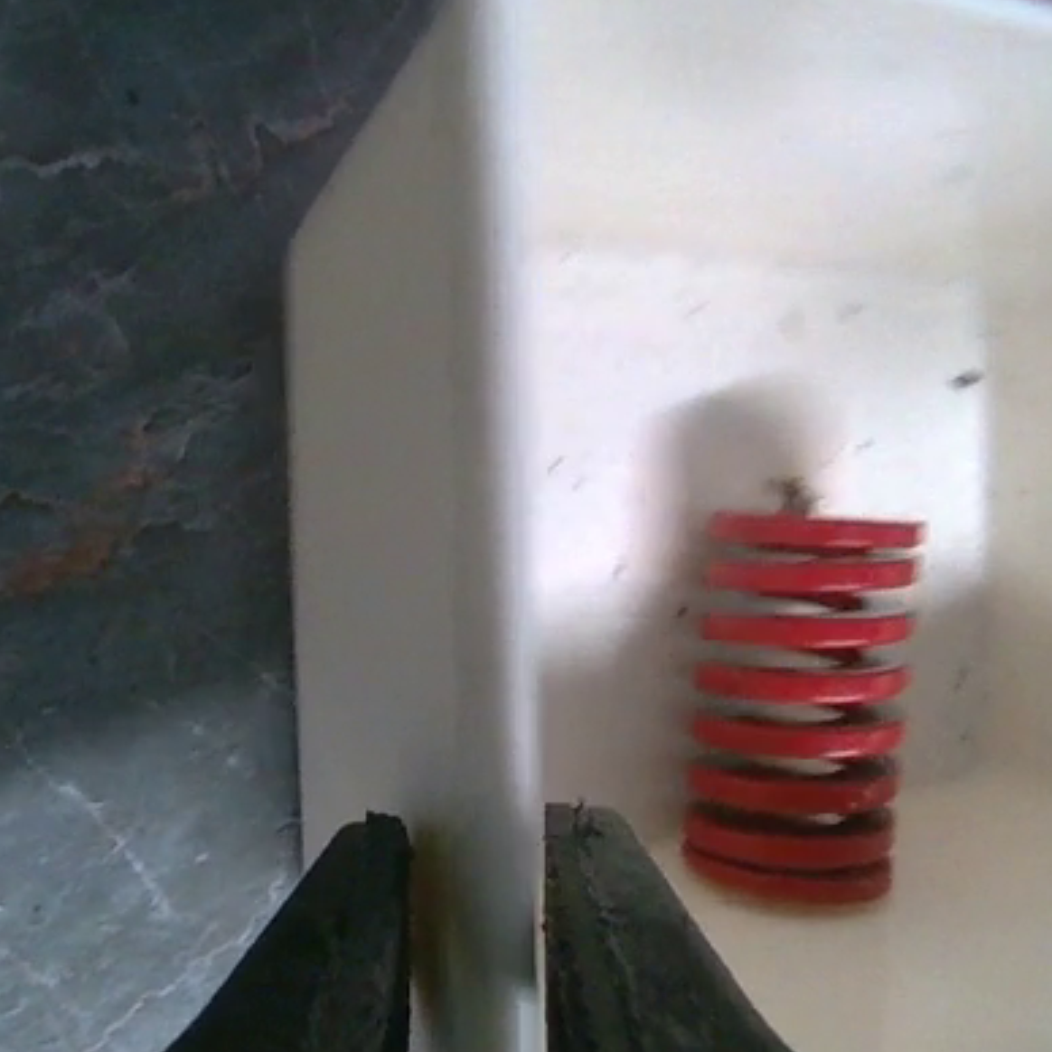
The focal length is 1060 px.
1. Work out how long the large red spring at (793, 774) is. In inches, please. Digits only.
2.0
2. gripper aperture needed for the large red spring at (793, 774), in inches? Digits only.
1.1
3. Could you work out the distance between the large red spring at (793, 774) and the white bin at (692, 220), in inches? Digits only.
3.0
